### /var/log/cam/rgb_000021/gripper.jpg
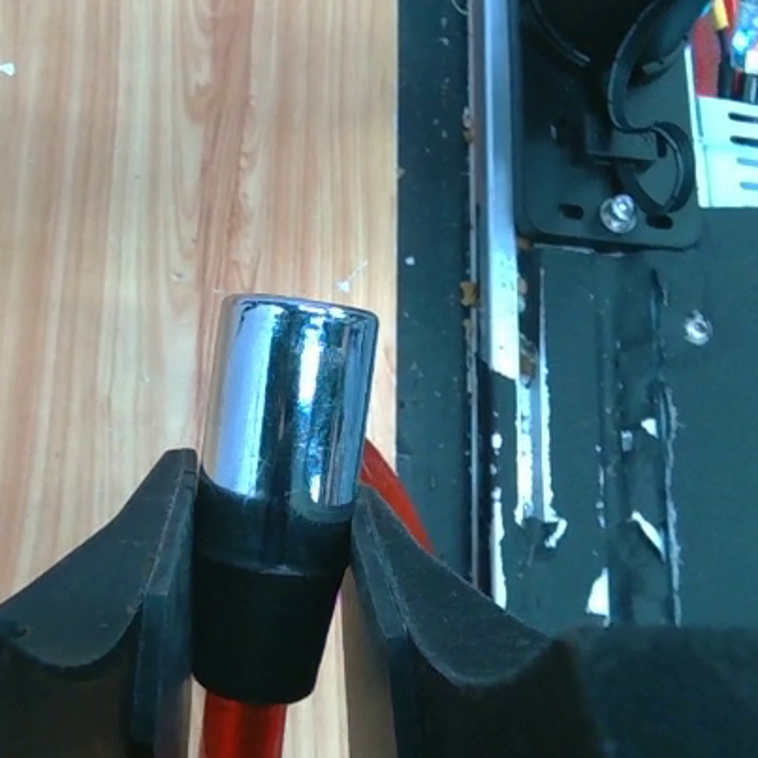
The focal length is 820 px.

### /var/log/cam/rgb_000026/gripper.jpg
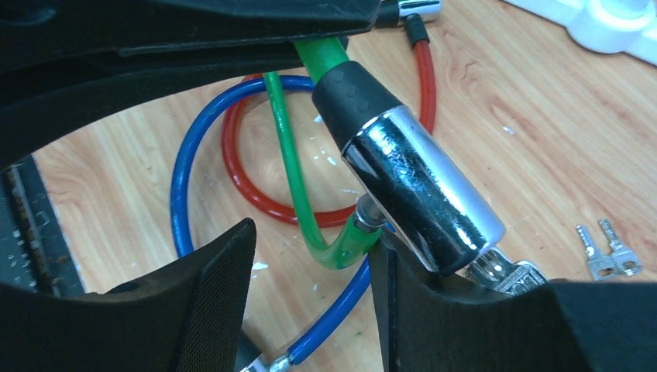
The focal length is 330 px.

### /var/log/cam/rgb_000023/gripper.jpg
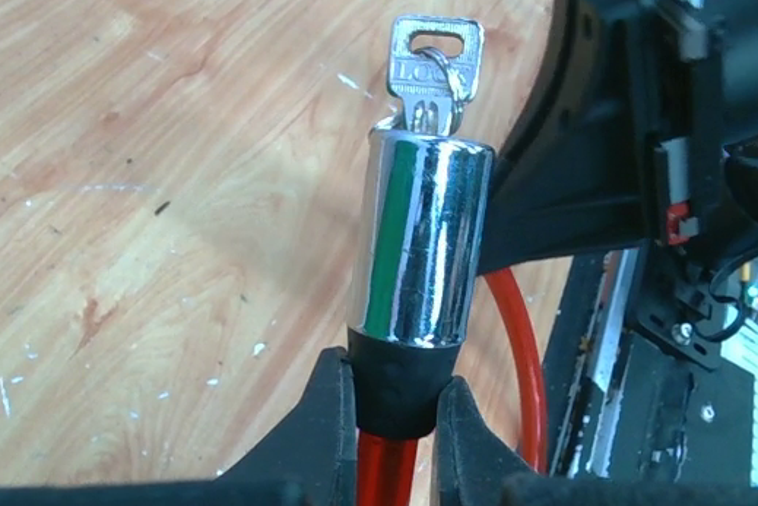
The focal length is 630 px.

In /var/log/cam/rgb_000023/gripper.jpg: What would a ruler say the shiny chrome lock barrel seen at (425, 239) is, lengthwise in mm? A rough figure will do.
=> approximately 39mm
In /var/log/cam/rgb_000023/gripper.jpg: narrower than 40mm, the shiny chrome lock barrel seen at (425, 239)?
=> yes
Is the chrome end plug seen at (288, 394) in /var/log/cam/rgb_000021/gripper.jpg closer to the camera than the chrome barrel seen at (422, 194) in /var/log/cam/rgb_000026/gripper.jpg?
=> no
